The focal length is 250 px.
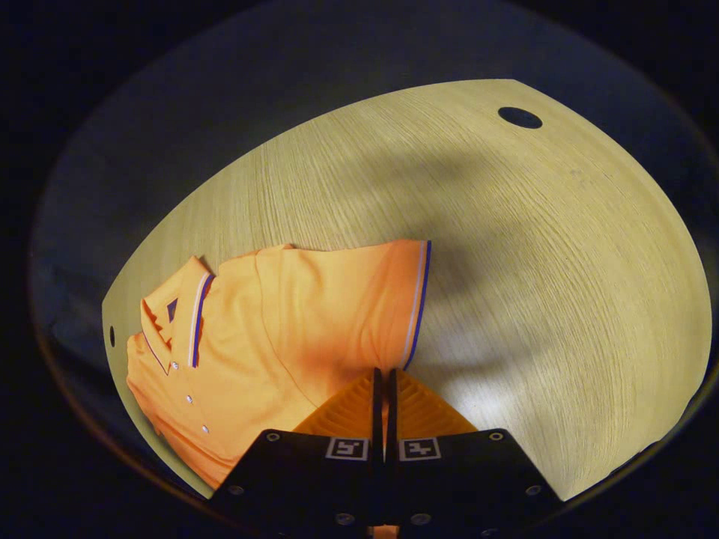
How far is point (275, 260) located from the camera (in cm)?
18.2

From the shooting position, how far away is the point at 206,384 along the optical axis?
167 mm

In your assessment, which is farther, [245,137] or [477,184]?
[245,137]

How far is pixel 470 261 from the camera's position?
0.148 meters

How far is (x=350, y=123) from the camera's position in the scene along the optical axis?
0.233m

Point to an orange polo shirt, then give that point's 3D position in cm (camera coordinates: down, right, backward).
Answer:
(238, 359), at (8.2, -10.2, -16.7)

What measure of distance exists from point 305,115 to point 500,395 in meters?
0.372

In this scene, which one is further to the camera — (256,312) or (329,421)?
(256,312)

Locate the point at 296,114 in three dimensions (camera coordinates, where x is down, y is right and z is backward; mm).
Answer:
(-218, -84, -233)

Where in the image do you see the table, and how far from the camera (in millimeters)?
(538, 247), 136 millimeters

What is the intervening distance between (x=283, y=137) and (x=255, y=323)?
0.258m

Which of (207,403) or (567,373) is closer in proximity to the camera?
(567,373)

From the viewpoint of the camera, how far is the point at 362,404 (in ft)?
0.325

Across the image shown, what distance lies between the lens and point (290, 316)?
0.167 metres

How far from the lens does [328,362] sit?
14.8 centimetres

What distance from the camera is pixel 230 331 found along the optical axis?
0.583ft

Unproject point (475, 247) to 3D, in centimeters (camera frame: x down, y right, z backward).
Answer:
(-1.8, 7.8, -15.0)

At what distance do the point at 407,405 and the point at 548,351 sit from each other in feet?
0.338

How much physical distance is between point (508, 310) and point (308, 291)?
0.137 meters
